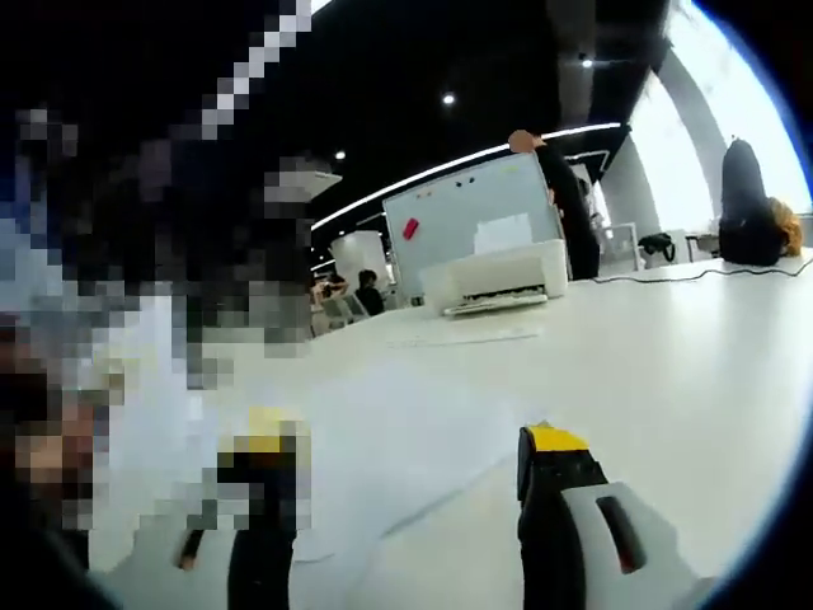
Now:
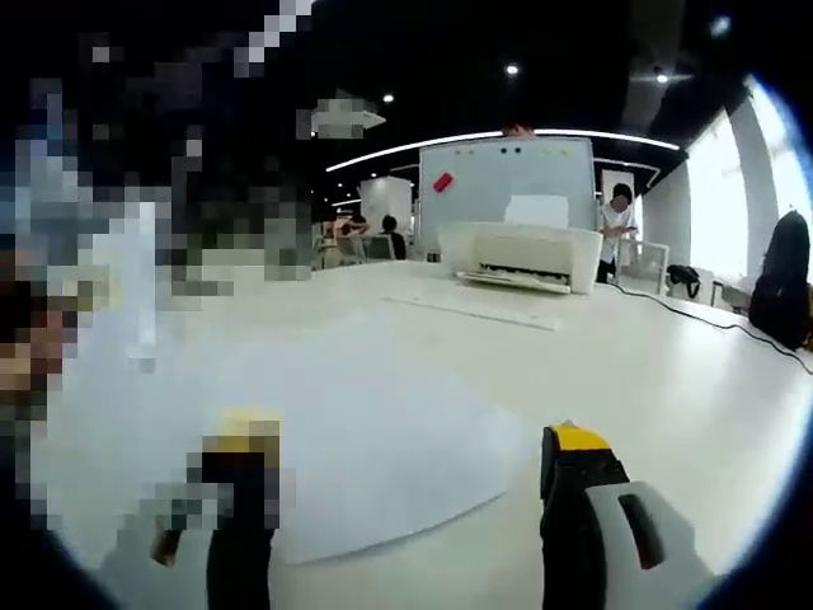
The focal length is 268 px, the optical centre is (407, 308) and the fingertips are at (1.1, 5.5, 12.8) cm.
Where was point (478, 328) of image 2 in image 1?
[475, 351]
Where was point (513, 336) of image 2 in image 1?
[505, 349]
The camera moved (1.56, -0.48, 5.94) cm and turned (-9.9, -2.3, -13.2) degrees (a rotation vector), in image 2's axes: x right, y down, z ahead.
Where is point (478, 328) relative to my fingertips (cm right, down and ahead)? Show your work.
Match in image 1: (475, 351)
Lens distortion: small
Corrected for the turn = (475, 351) rotated by (9.9, 2.3, 13.2) degrees = (479, 320)
Parallax in y = 320 - 328 = -8 px, too small to triangulate
Depth by eye ≈ 31.9 cm
Right of the camera ≈ 8.6 cm
Down from the camera ≈ 2.4 cm
Offset = (right, down, depth) - fingertips = (8.6, 2.4, 31.9) - (1.1, 5.5, 12.8) = (7.5, -3.1, 19.1) cm
Between the fingers? no
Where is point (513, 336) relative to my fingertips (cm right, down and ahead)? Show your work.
Match in image 1: (505, 349)
Lens distortion: too large to triangulate
Depth by eye ≈ 29.0 cm
Right of the camera ≈ 12.2 cm
Down from the camera ≈ 3.2 cm
Offset = (right, down, depth) - fingertips = (12.2, 3.2, 29.0) - (1.1, 5.5, 12.8) = (11.1, -2.3, 16.2) cm
Between the fingers? no
